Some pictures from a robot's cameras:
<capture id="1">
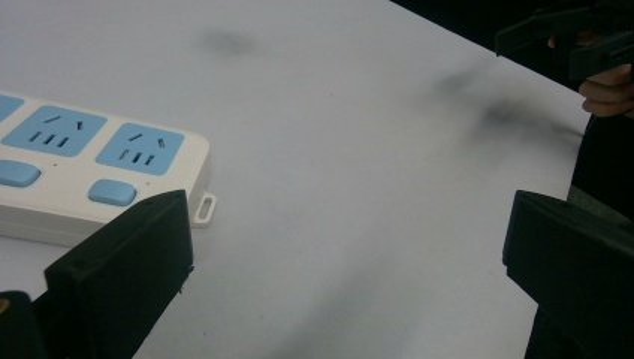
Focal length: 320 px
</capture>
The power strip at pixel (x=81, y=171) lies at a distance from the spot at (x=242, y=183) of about 8.6 cm.
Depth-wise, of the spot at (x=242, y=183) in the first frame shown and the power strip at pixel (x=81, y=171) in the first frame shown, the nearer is the power strip at pixel (x=81, y=171) in the first frame shown.
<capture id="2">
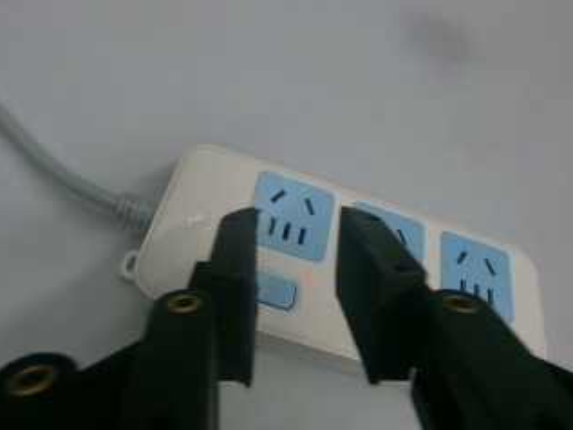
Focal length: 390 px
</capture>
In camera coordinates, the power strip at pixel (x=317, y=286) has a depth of 14.9 cm.
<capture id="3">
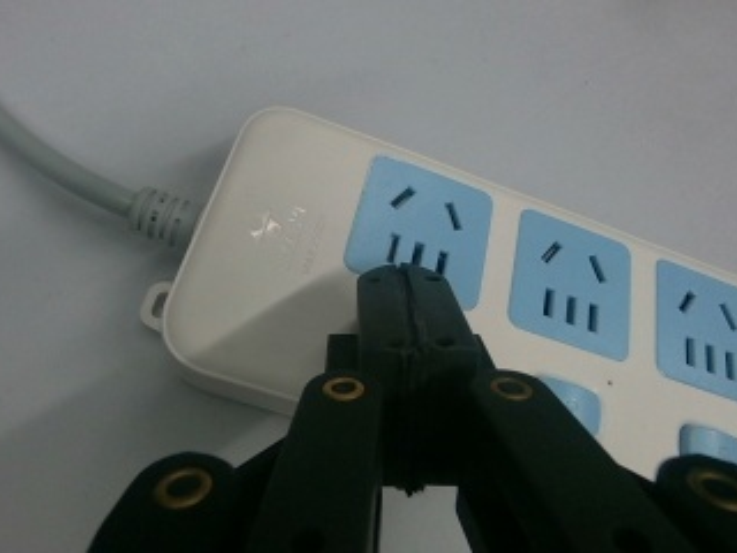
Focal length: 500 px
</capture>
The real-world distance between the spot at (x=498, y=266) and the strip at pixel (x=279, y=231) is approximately 5.4 cm.
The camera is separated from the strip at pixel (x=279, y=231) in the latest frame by 11.3 cm.
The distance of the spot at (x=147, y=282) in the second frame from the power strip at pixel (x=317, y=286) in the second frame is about 6.2 cm.
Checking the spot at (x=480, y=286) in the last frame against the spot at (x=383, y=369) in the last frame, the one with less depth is the spot at (x=383, y=369) in the last frame.
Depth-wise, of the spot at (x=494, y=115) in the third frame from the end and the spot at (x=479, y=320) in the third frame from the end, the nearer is the spot at (x=479, y=320) in the third frame from the end.
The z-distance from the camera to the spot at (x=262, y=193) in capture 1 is 20.7 cm.
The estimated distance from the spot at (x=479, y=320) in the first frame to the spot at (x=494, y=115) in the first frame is 26.4 cm.
